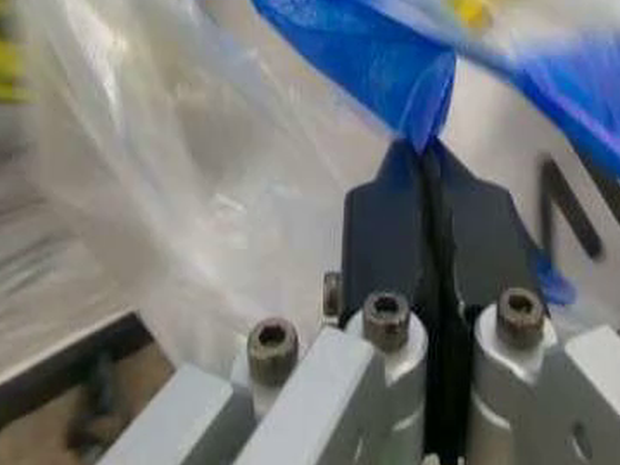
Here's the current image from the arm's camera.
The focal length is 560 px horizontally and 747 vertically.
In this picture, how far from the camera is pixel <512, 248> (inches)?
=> Its depth is about 4.0 in.
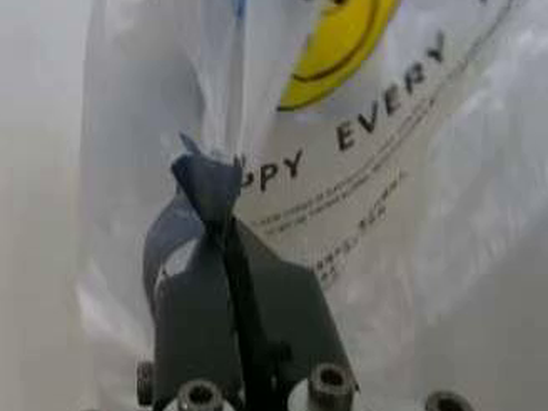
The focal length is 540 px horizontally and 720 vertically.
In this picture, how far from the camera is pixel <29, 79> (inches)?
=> Its depth is about 23.0 in.
